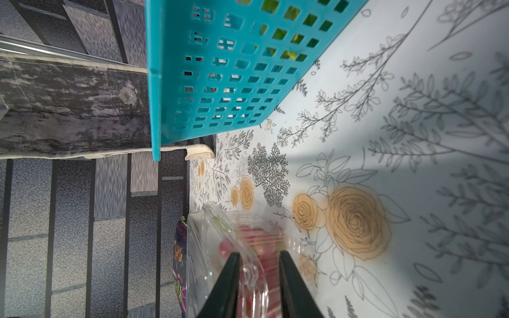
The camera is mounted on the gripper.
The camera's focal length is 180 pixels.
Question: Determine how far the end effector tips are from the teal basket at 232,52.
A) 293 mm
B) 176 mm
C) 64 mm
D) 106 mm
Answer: D

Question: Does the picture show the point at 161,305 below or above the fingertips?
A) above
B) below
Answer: B

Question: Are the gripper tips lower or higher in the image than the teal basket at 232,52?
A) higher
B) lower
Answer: B

